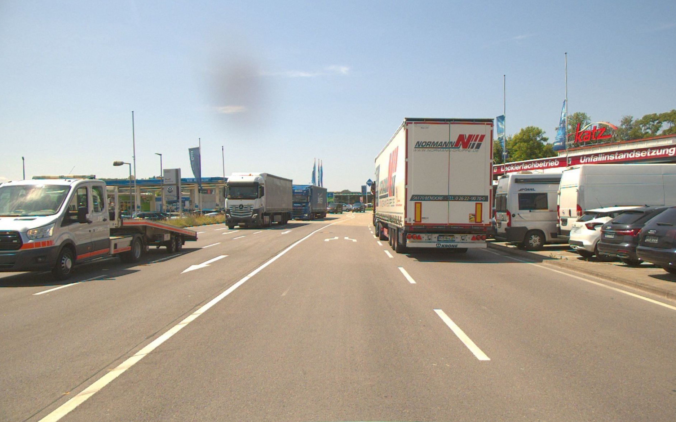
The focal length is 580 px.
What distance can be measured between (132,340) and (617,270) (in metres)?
10.5

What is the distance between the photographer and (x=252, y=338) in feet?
22.4

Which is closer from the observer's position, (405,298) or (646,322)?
(646,322)

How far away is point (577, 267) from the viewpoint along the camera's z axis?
13833 mm

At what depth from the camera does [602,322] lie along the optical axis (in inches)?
306

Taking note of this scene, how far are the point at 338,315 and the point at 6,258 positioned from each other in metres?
7.18

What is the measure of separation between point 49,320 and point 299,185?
62.5 metres

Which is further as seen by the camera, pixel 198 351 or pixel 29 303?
pixel 29 303

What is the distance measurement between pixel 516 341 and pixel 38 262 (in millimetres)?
9885

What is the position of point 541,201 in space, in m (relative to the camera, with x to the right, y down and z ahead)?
(8.00, -0.37, 22.76)

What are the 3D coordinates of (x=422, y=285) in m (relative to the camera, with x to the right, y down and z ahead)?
(1.68, 1.41, 11.55)

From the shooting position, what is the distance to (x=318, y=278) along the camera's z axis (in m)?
12.5

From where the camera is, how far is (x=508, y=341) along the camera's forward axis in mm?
6815

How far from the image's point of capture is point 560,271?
13.6 meters

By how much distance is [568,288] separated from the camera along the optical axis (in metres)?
10.8

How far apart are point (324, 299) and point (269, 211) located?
118ft

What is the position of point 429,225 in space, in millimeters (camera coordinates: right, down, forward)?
(2555, 376, 16231)

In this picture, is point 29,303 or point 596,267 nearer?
point 29,303

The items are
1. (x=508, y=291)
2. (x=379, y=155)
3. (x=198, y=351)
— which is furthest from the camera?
(x=379, y=155)

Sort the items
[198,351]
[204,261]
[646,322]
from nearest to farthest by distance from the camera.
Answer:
[198,351] → [646,322] → [204,261]

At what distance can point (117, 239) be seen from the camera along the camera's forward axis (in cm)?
1533

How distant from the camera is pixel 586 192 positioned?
725 inches

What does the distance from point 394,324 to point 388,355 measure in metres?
1.57
